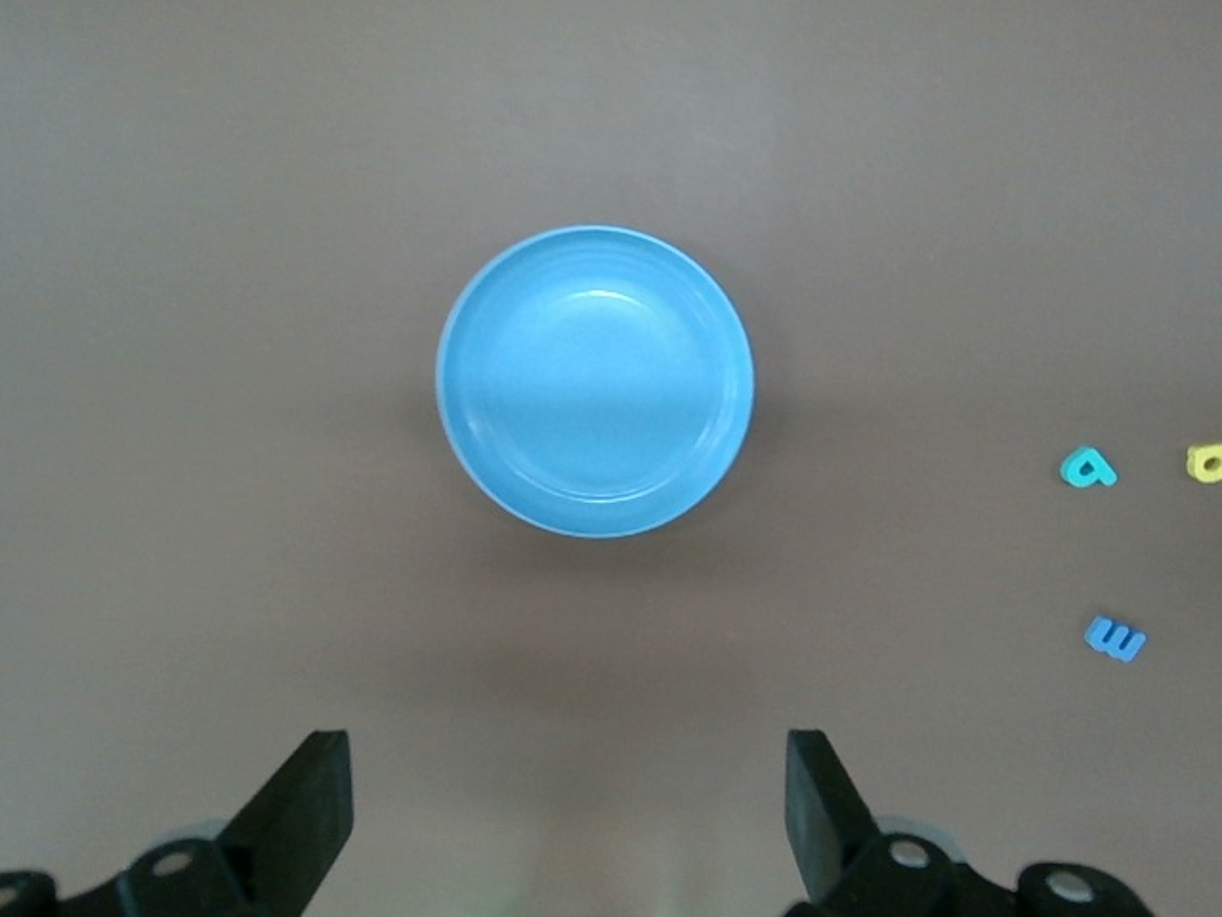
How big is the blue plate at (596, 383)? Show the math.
Physical size ≈ 19.8 cm
Opposite edges: (436, 381), (753, 381)
Size in the image = 753 - 436 = 317 px
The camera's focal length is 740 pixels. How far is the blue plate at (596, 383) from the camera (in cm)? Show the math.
Depth = focal length × physical size / size in the image = 740 × 19.8 / 317 = 46.2 cm
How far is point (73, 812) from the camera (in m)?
0.587
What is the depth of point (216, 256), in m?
0.468
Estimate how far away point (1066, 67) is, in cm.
42.9
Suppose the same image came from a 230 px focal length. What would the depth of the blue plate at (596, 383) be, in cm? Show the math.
Depth = focal length × physical size / size in the image = 230 × 19.8 / 317 = 14.4 cm
